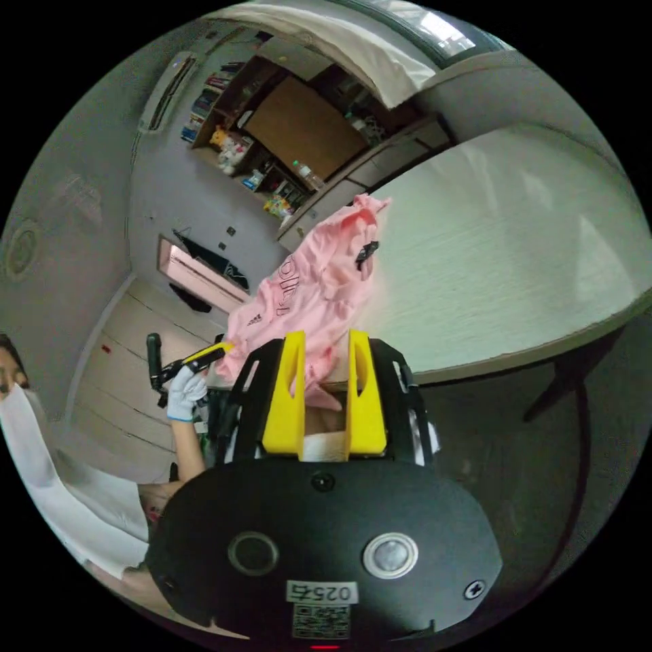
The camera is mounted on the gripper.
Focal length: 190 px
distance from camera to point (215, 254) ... 217 centimeters
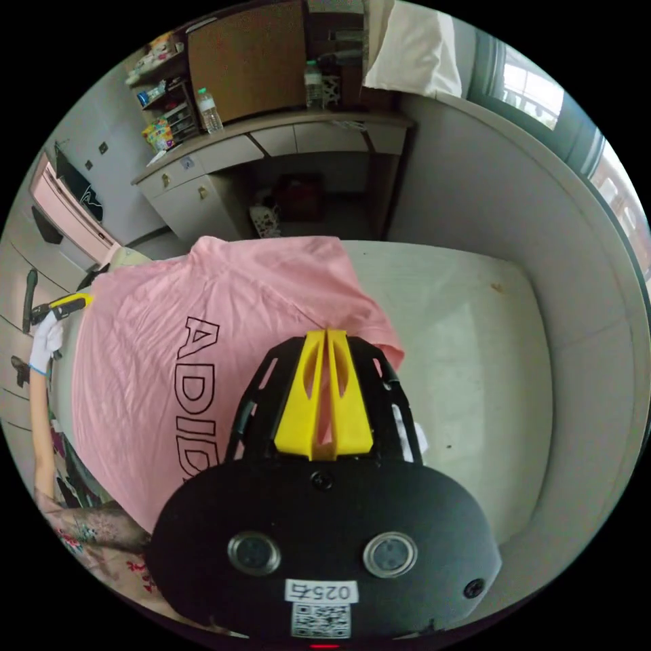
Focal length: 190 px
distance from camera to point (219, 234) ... 102 centimeters
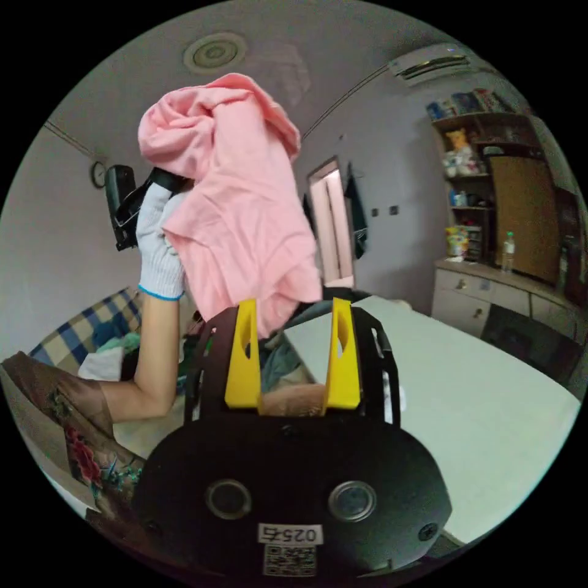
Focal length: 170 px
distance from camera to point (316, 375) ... 47 centimeters
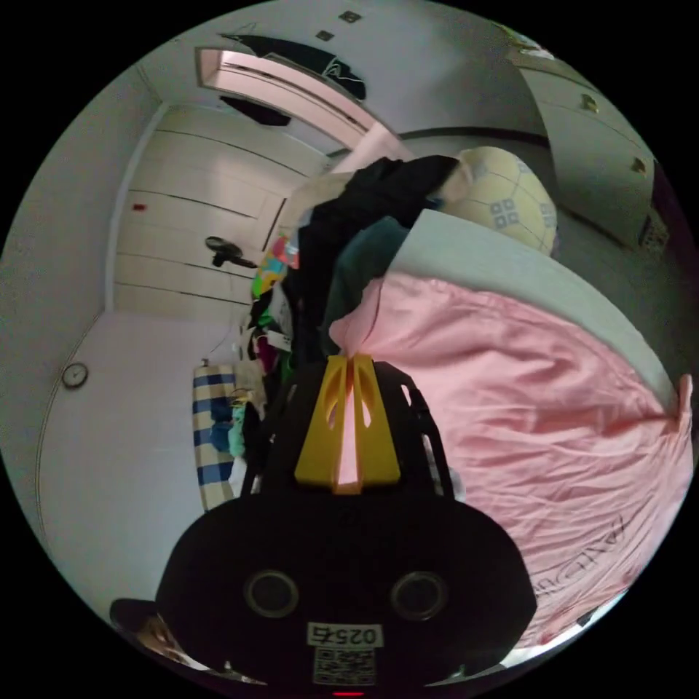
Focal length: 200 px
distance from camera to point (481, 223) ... 27 centimeters
